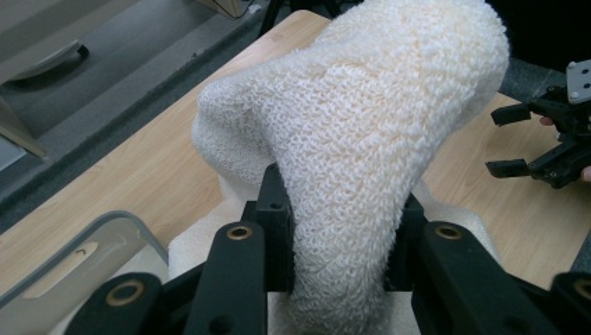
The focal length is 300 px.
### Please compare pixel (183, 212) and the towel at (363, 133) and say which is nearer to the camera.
towel at (363, 133)

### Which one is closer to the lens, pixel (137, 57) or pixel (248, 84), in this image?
pixel (248, 84)

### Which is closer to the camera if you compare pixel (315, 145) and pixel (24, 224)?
pixel (315, 145)

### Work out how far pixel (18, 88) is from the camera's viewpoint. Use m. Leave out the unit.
1.569

